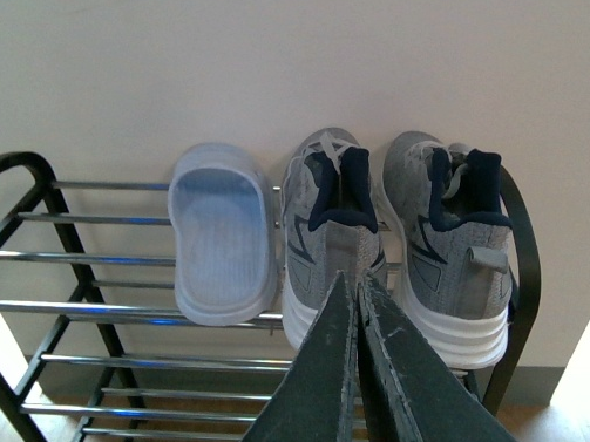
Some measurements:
1. Figure out the length of the sneaker @ (439, 197). Tell me briefly.
It comes to about 18.3 centimetres.
2. Estimate depth: the sneaker @ (439, 197). Tell me briefly.
34.0 centimetres or so.
